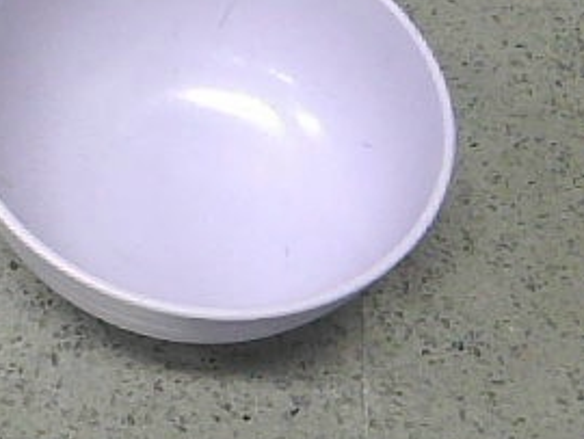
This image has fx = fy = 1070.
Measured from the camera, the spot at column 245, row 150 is 32.9 centimetres away.
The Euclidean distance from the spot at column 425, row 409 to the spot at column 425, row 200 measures 6.9 centimetres.
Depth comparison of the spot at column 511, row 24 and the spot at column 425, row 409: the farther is the spot at column 511, row 24.
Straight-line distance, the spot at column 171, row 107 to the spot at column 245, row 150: 2.7 centimetres.
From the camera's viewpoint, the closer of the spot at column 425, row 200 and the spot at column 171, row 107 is the spot at column 425, row 200.
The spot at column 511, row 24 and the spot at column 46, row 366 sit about 22.1 centimetres from each other.
